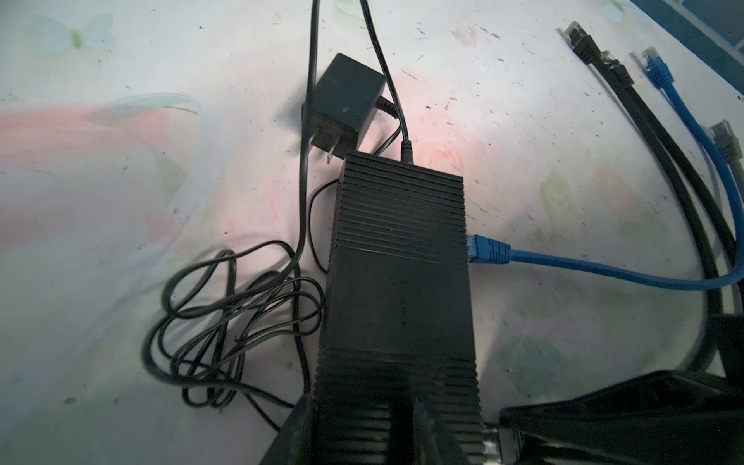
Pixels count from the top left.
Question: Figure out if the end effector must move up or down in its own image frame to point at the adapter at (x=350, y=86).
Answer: up

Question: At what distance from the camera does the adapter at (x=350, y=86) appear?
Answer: 15.3 cm

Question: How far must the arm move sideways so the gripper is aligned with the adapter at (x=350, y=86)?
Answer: left: 0.5 cm

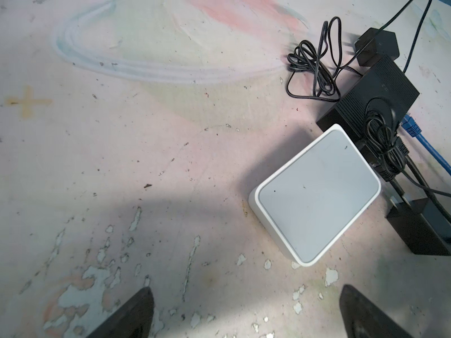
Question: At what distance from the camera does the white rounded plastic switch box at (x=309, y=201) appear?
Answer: 15.3 cm

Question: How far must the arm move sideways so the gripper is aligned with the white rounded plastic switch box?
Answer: right: 5.4 cm

